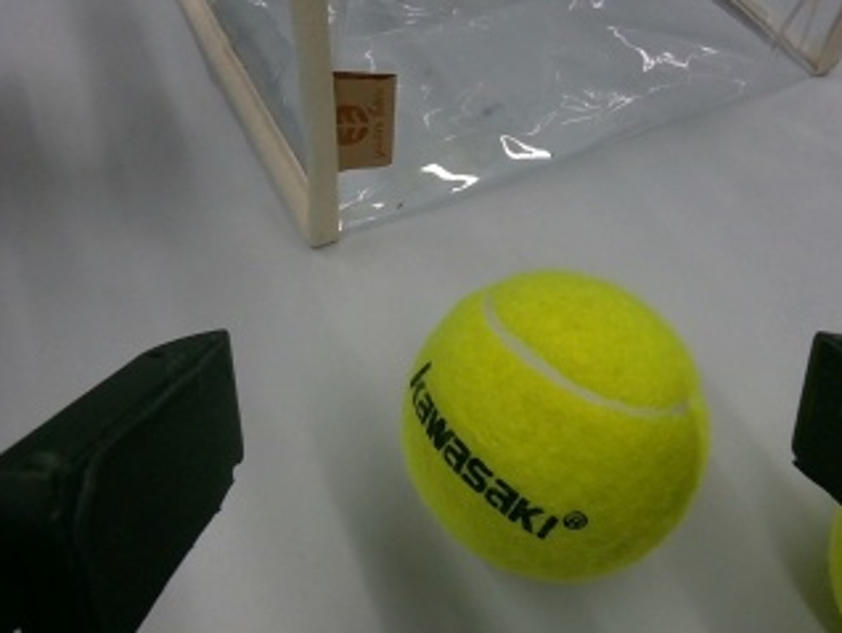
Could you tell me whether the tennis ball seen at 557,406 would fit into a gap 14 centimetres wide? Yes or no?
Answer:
yes
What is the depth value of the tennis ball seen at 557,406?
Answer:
I'd estimate 10.0 centimetres.
